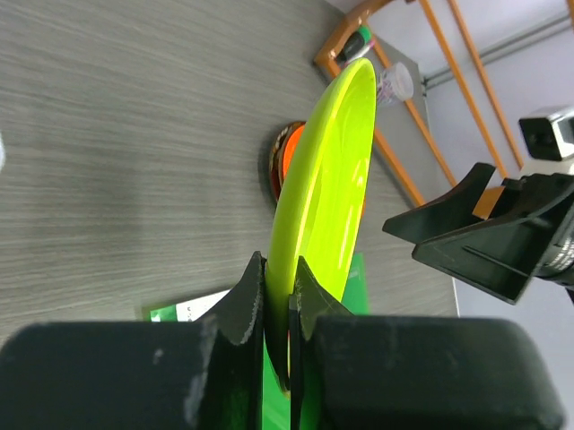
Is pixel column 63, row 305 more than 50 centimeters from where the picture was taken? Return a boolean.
false
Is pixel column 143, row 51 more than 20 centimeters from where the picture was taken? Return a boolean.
true
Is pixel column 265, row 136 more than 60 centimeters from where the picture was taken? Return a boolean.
false
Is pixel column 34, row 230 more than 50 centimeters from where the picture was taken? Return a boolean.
false
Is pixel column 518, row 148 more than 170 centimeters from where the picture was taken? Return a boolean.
false
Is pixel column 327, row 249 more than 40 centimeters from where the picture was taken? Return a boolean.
false
